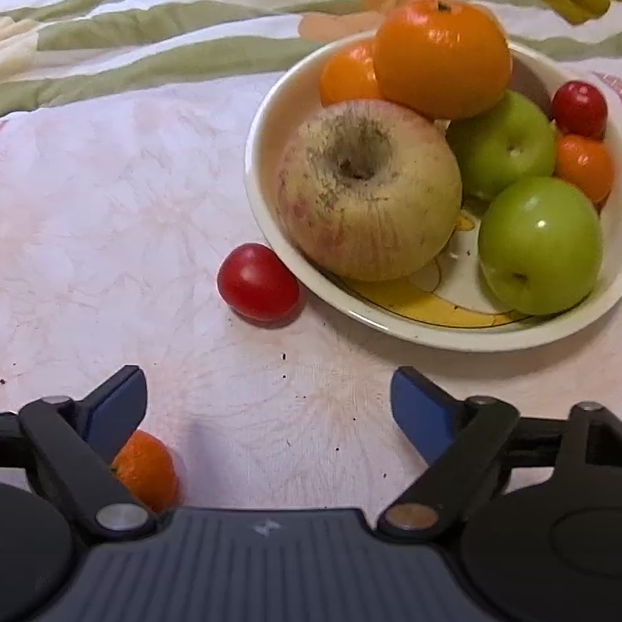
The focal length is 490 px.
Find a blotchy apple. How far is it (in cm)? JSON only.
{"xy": [369, 195], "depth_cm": 16.9}
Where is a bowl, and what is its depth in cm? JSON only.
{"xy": [442, 306], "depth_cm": 20.2}
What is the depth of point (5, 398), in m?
0.22
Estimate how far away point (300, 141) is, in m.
0.18
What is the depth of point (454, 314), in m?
0.20
